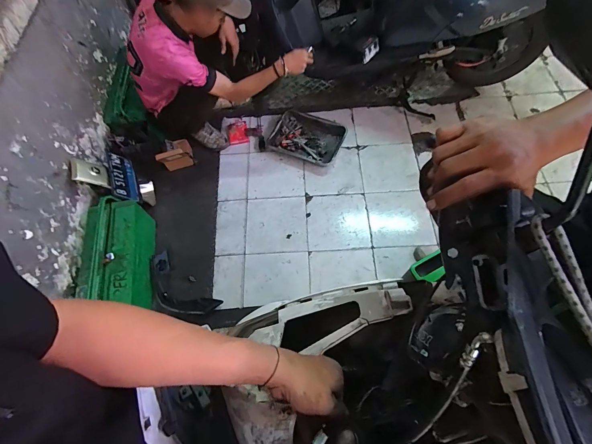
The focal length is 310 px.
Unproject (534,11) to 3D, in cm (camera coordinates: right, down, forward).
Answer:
(103.6, -91.6, 135.2)

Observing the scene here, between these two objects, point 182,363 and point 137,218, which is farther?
point 137,218

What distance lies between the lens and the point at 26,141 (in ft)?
3.73

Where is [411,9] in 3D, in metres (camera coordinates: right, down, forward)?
(0.486, -0.890, 1.306)

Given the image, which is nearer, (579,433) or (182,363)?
(579,433)

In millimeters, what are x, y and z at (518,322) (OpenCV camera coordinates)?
(171, 77, 240)

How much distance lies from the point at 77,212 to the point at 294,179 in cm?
100.6

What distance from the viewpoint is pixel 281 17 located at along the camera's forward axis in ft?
4.72

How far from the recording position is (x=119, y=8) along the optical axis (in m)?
1.84

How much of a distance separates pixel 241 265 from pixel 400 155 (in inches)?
39.47

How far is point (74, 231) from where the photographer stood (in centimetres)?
133.5

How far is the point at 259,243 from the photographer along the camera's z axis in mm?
1491

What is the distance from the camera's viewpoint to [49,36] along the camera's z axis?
4.304 ft

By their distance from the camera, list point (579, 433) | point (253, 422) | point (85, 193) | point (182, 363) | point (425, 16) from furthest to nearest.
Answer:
point (85, 193), point (425, 16), point (253, 422), point (182, 363), point (579, 433)

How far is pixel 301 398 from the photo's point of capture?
0.36m

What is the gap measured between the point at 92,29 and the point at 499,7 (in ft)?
6.32

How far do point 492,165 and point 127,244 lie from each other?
52.70 inches

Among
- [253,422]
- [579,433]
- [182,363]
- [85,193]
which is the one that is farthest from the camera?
[85,193]

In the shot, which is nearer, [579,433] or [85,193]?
[579,433]

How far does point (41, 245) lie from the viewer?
3.858 feet

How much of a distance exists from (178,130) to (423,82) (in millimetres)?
1437

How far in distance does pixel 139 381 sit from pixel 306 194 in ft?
4.30

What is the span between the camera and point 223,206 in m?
1.58
